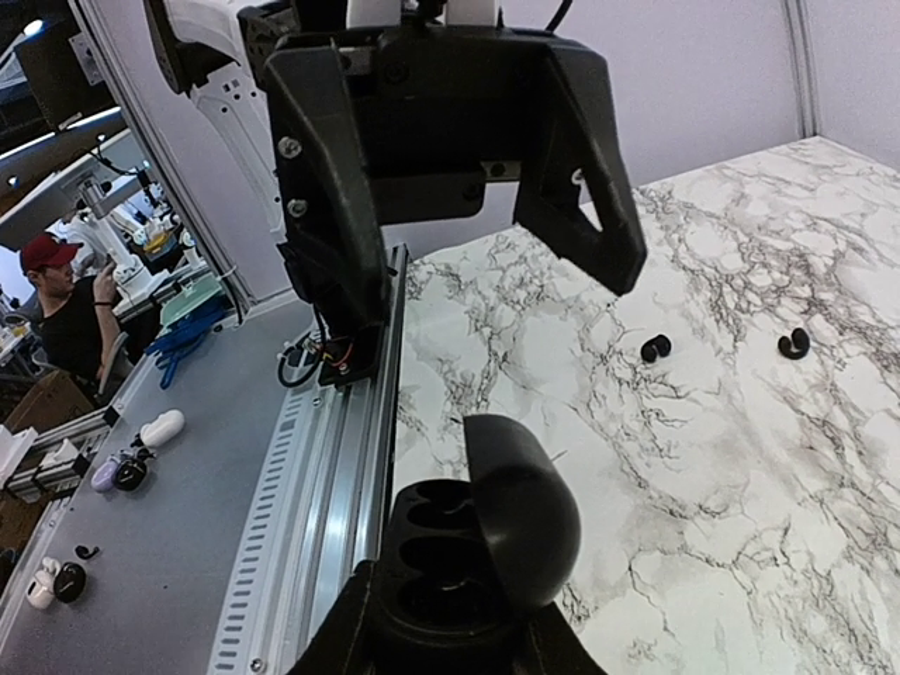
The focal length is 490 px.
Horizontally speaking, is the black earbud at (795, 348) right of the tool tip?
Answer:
yes
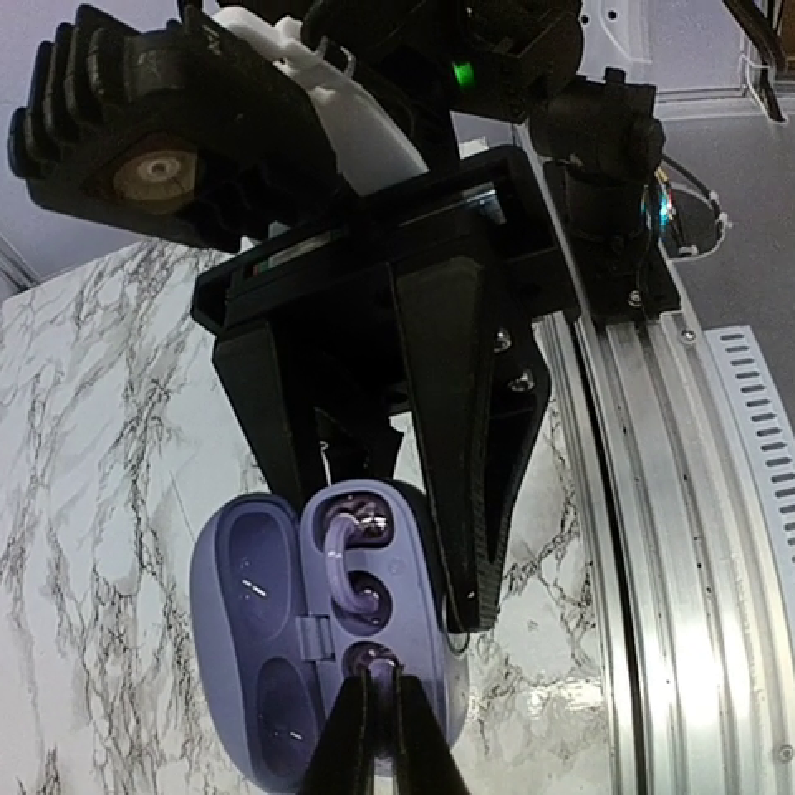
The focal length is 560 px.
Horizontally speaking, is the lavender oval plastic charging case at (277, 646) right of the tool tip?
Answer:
no
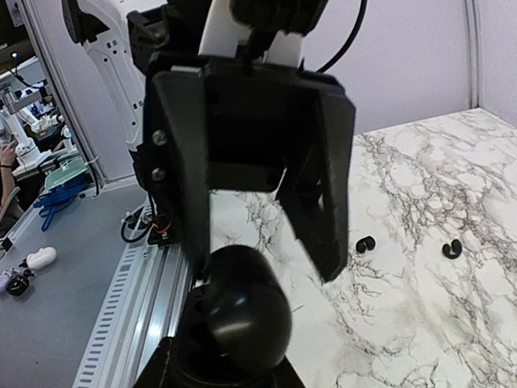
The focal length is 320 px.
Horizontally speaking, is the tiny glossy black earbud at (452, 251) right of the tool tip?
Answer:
yes
